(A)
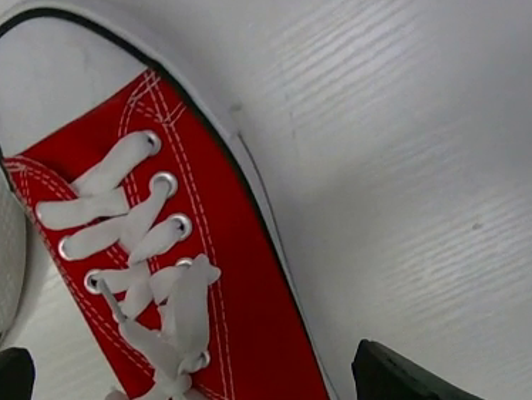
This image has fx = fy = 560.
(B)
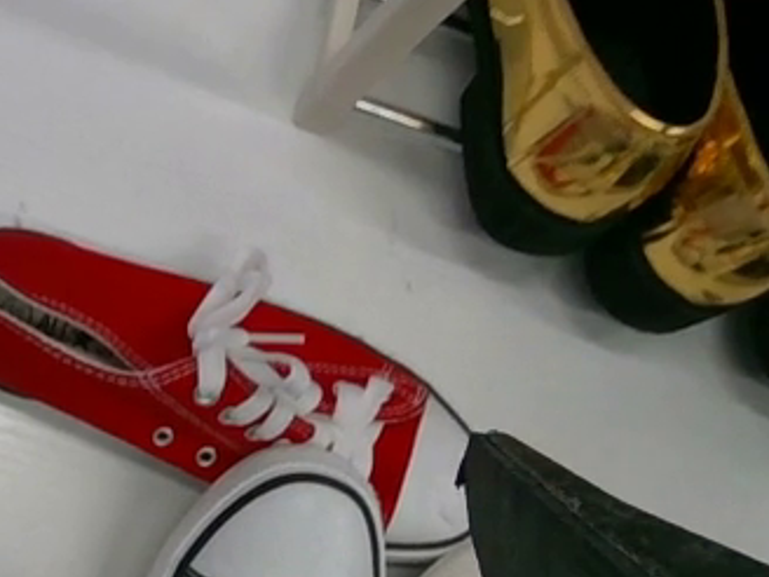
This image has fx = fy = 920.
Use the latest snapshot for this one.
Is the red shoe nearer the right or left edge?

left

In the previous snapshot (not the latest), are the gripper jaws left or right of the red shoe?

right

